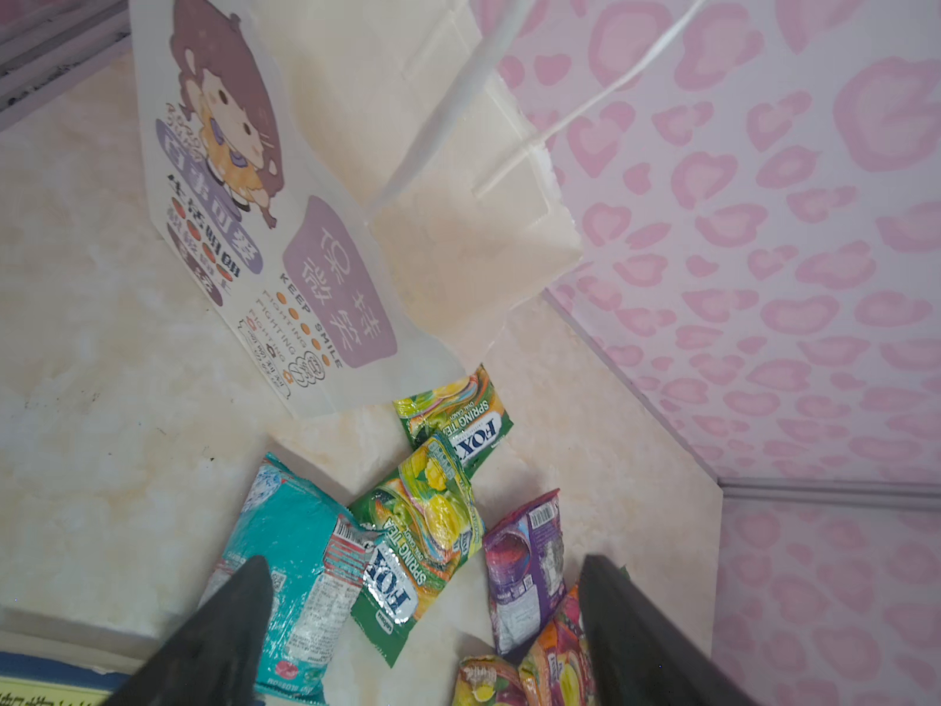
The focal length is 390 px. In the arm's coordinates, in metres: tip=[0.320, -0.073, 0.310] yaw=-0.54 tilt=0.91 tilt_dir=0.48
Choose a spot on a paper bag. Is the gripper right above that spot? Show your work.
Paper bag: at (361, 302)
Where the gripper would land: (221, 504)
Error right in the picture ~ 0.013 m
Error up in the picture ~ 0.093 m
Picture right, in the arm's axes = (cos(yaw), sin(yaw)) = (cos(-0.54), sin(-0.54)) = (0.858, -0.514)
Picture up, in the arm's axes = (-sin(yaw), cos(yaw)) = (0.514, 0.858)
Move = error right * picture right + error up * picture up = 0.013 * (0.858, -0.514) + 0.093 * (0.514, 0.858) = (0.059, 0.073) m
Target = tip + move = (0.320, -0.073) + (0.059, 0.073) = (0.379, 0.000) m
Distance to move = sqrt(0.059**2 + 0.073**2) = 0.094 m
Lined up (within 0.02 m)? 0.094 >= 0.02, so no
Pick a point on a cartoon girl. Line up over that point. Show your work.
Cartoon girl: at (224, 94)
Where the gripper would land: (221, 504)
Error right in the picture ~ -0.052 m
Error up in the picture ~ 0.172 m
Picture right, in the arm's axes = (cos(yaw), sin(yaw)) = (cos(-0.54), sin(-0.54)) = (0.858, -0.514)
Picture up, in the arm's axes = (-sin(yaw), cos(yaw)) = (0.514, 0.858)
Move = error right * picture right + error up * picture up = -0.052 * (0.858, -0.514) + 0.172 * (0.514, 0.858) = (0.044, 0.174) m
Target = tip + move = (0.320, -0.073) + (0.044, 0.174) = (0.364, 0.101) m
Distance to move = sqrt(0.044**2 + 0.174**2) = 0.179 m
Lined up before the move (within 0.02 m)? 0.179 >= 0.02, so no
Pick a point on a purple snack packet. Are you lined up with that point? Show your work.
Purple snack packet: at (522, 542)
Where the gripper would land: (221, 504)
Error right in the picture ~ 0.309 m
Error up in the picture ~ -0.051 m
Picture right, in the arm's axes = (cos(yaw), sin(yaw)) = (cos(-0.54), sin(-0.54)) = (0.858, -0.514)
Picture up, in the arm's axes = (-sin(yaw), cos(yaw)) = (0.514, 0.858)
Move = error right * picture right + error up * picture up = 0.309 * (0.858, -0.514) + (-0.051) * (0.514, 0.858) = (0.239, -0.203) m
Target = tip + move = (0.320, -0.073) + (0.239, -0.203) = (0.559, -0.276) m
Distance to move = sqrt(0.239**2 + (-0.203)**2) = 0.314 m
Lined up (within 0.02 m)? 0.314 >= 0.02, so no
